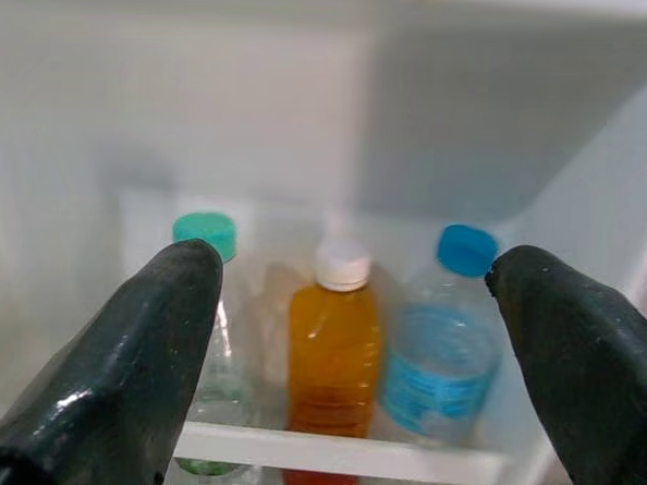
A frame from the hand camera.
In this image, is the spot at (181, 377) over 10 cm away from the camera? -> No.
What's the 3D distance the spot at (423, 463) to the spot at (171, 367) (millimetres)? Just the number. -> 192
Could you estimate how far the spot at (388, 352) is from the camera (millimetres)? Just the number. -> 247
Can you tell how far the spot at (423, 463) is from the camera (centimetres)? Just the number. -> 22.1
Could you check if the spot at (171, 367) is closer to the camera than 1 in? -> No.
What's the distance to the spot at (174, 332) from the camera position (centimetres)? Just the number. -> 7.0
